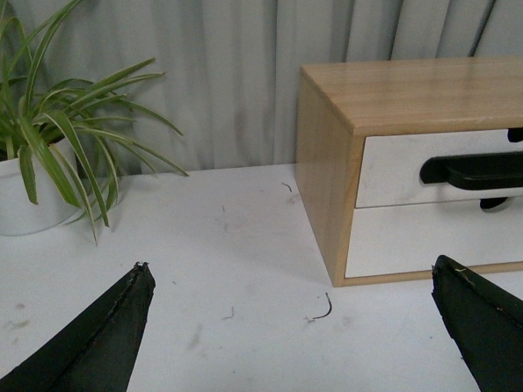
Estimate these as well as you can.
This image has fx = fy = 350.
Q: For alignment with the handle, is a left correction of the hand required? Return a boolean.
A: false
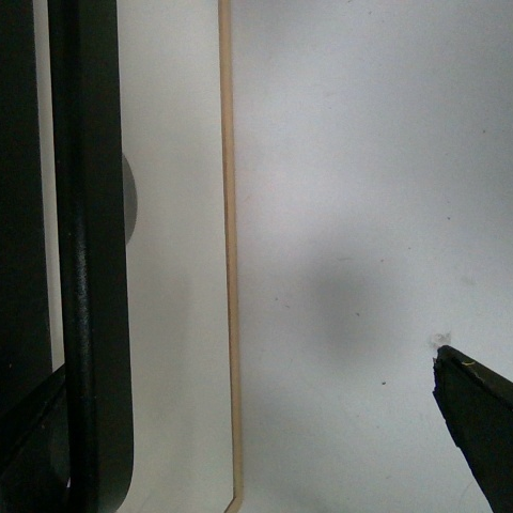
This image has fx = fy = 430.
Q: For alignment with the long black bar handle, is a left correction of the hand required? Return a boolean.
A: true
